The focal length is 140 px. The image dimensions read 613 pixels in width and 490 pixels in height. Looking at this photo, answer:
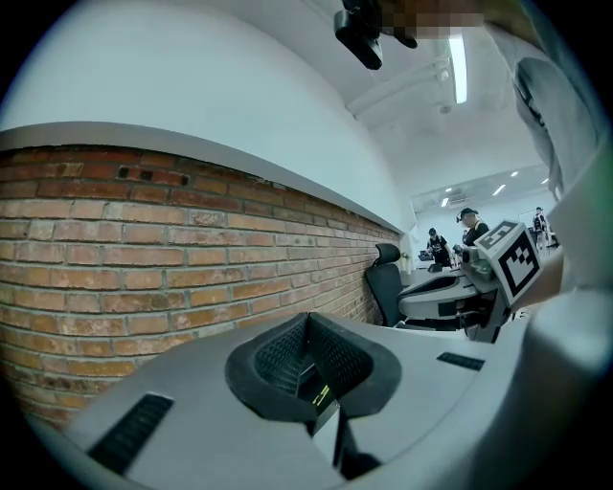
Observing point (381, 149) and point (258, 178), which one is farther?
point (381, 149)

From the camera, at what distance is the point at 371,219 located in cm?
136.0

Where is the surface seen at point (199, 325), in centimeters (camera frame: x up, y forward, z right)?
(-25.2, 34.0, -32.8)

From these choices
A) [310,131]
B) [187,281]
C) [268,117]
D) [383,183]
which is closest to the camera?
[187,281]

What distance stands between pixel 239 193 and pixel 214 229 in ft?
0.562

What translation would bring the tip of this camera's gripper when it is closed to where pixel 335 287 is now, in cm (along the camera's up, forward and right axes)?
(-22.2, 73.7, 15.5)

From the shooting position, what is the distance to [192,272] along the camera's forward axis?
14.10 inches

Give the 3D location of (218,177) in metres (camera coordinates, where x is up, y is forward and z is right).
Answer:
(0.236, 0.452, -0.327)

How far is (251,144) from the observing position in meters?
0.392

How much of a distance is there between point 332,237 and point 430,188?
9.949 ft

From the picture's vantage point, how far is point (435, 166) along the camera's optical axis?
2.289m

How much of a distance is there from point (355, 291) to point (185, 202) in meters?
1.108

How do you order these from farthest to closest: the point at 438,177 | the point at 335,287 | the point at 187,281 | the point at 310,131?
the point at 438,177, the point at 335,287, the point at 310,131, the point at 187,281

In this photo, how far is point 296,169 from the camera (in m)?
0.531

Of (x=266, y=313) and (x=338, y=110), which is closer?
(x=266, y=313)

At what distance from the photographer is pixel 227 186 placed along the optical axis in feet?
1.555

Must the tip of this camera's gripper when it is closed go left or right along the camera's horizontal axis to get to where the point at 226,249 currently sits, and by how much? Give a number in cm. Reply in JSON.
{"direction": "left", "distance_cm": 28.4}

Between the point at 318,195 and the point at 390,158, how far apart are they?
10.709ft

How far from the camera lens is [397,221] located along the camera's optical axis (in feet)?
6.423

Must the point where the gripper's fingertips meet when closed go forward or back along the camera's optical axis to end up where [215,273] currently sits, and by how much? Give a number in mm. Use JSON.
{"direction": "forward", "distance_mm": 299}

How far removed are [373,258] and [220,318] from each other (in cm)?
135.2

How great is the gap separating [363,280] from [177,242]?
1213 millimetres

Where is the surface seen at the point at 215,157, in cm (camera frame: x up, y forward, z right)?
(27.1, 37.5, -29.8)

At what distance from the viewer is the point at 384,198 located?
1.550 metres

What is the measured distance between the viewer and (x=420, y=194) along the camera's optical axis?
8.381 ft

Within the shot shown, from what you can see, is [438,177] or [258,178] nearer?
[258,178]

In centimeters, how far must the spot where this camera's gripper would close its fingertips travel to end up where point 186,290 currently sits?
43.8
